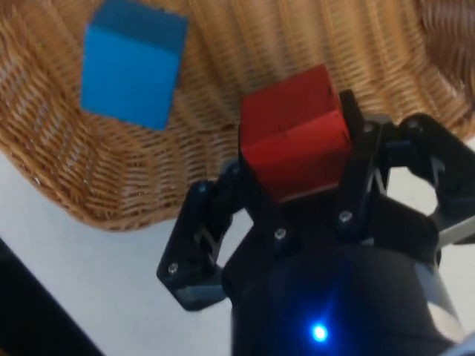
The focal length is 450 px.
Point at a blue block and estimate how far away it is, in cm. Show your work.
Position in the image: (134, 41)
Edge pixels: (85, 52), (178, 73)
Span in pixels = √((178 − 85)² + (73 − 52)²) = 95 px
Real span ≈ 4.9 cm
Distance from the camera = focal length × real span / span in pixels = 450 × 4.9 / 95 = 23.2 cm
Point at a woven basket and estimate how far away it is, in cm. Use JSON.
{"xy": [119, 176], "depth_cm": 34.8}
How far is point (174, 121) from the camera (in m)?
0.33
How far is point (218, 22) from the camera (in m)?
0.28
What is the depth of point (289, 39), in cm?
28.7
